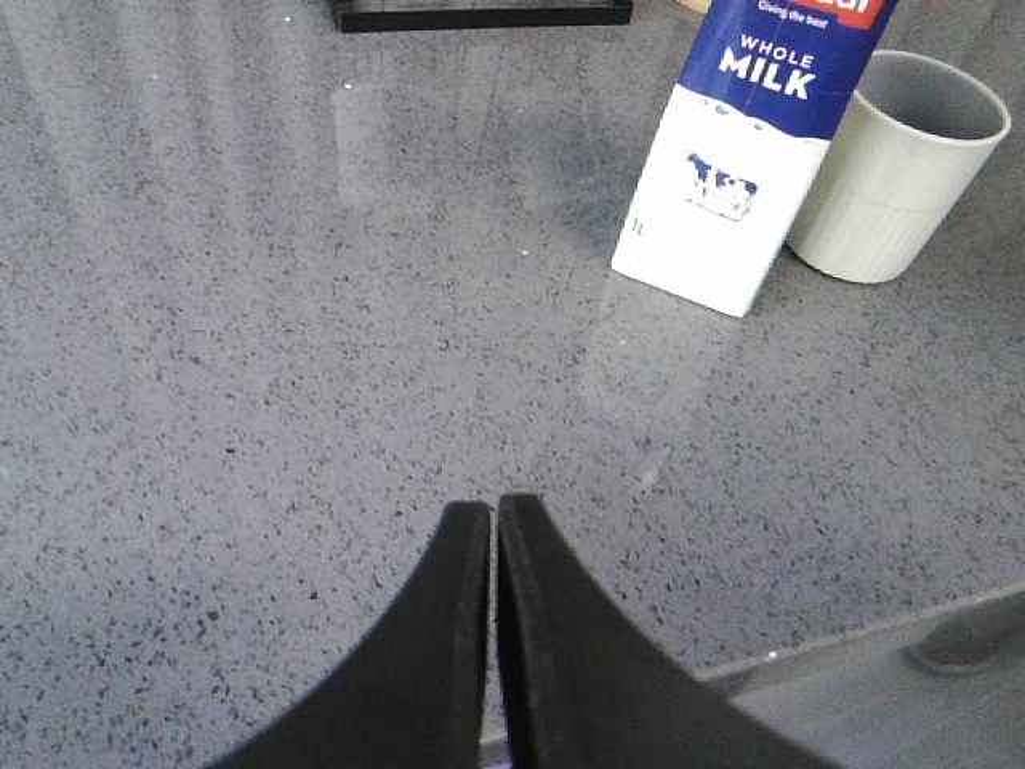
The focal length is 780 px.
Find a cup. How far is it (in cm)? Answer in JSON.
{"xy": [902, 164], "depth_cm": 38.0}
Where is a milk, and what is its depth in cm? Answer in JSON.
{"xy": [750, 159], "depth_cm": 35.2}
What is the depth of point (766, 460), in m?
0.35
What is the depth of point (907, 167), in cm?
38.0
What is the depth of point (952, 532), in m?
0.34
